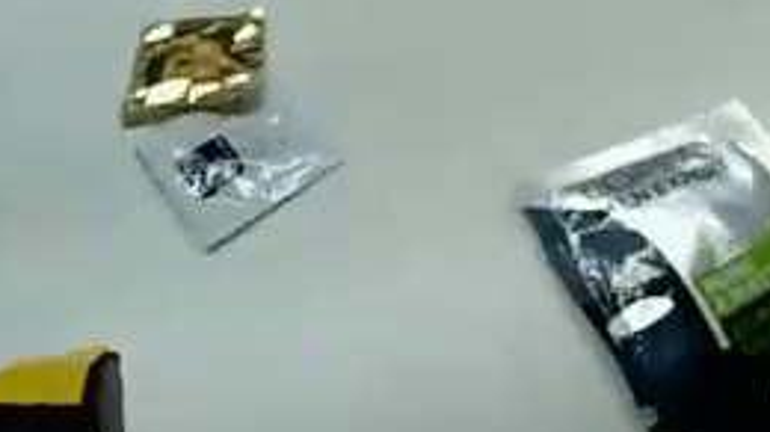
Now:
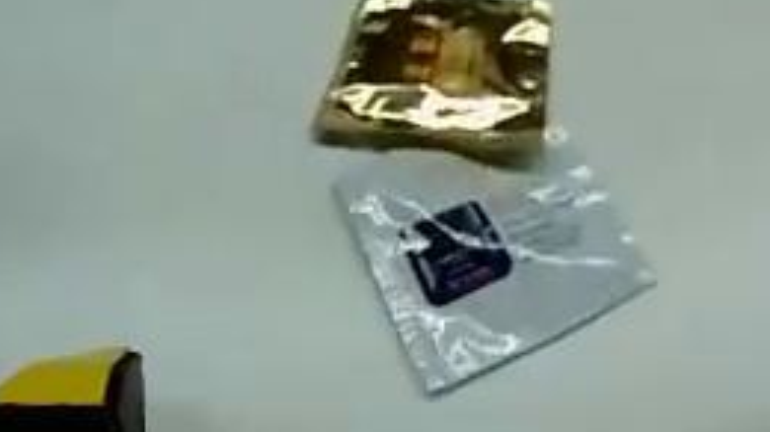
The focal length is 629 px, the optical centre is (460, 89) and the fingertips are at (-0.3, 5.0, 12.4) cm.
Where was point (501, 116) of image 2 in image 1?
[233, 84]
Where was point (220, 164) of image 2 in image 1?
[67, 153]
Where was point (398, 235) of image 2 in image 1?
[176, 166]
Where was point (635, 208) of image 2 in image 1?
[328, 123]
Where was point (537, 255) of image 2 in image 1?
[259, 160]
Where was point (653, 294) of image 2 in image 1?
[342, 169]
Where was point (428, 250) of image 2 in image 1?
[195, 169]
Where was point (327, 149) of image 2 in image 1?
[129, 129]
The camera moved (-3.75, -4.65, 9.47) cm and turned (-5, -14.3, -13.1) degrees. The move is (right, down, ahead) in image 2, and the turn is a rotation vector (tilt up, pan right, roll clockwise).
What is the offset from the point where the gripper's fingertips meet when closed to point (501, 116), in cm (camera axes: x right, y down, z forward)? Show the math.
In image 1: (233, 84)
Lens distortion: small
Without the rotation = (233, 84) rotated by (5, 14.3, 13.1) degrees = (409, -1)
Parallax in y = -1 - 116 = -117 px
Pixels from centre = -1 - 89 = -90 px
Depth = (focal length · move down - pixels from centre · move ahead) / parallax = (629 · (-4.65) - (-90) · 9.47) / (-117) = (-2924.85 - (-852.3)) / (-117) = -2072.55 / (-117) = 17.7 cm
Right of the camera = (x - centre x) · depth / focal length = (501 - 460) · 17.7 / 629 = 1.2 cm
Down from the camera = (y - centre y) · depth / focal length = (116 - 89) · 17.7 / 629 = 0.8 cm
From the fingertips = (right, down, depth) - fingertips = (1.2, 0.8, 17.7) - (-0.3, 5.0, 12.4) = (1.5, -4.2, 5.3) cm
If I closed now, would that point be between the fingertips? no
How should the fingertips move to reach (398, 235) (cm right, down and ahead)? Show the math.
In image 1: (176, 166)
Lens distortion: large, but it has little effect on this depth
Without the rotation = (176, 166) rotated by (5, 14.3, 13.1) degrees = (345, 63)
Parallax in y = 63 - 235 = -172 px
Pixels from centre = 63 - 89 = -26 px
Depth = (focal length · move down - pixels from centre · move ahead) / parallax = (629 · (-4.65) - (-26) · 9.47) / (-172) = (-2924.85 - (-246.22)) / (-172) = -2678.63 / (-172) = 15.6 cm
Right of the camera = (x - centre x) · depth / focal length = (398 - 460) · 15.6 / 629 = -1.5 cm
Down from the camera = (y - centre y) · depth / focal length = (235 - 89) · 15.6 / 629 = 3.6 cm
From the fingertips = (right, down, depth) - fingertips = (-1.5, 3.6, 15.6) - (-0.3, 5.0, 12.4) = (-1.2, -1.4, 3.2) cm
If I closed now, would that point be between the fingertips? no
